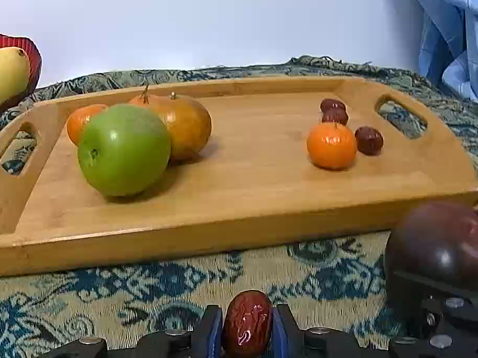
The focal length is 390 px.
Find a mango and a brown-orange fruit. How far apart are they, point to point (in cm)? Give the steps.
Mango: pixel (2, 76), depth ≈ 39.9 cm
Brown-orange fruit: pixel (185, 125), depth ≈ 26.6 cm
Difference in the image plane ≈ 29.1 cm
Depth difference = 39.9 - 26.6 = 13.3 cm
Distance = sqrt(difference in the image plane^2 + depth difference^2) = sqrt(29.1^2 + 13.3^2) = 32.0 cm
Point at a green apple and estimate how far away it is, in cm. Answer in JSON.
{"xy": [123, 149], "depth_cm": 21.9}
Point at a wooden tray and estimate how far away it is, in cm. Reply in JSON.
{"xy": [209, 224], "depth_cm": 20.5}
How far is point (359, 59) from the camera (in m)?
0.772
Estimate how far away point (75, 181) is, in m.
0.267
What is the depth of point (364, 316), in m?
0.190
